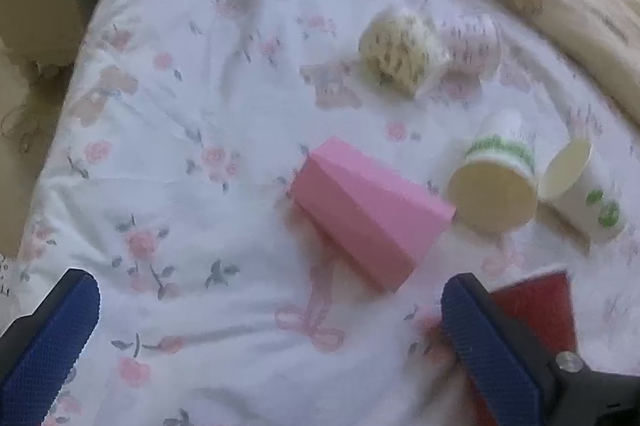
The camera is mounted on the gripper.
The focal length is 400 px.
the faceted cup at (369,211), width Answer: 60mm
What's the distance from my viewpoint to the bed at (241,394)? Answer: 198mm
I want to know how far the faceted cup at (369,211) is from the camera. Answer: 227mm
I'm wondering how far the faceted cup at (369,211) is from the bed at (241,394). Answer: 129mm
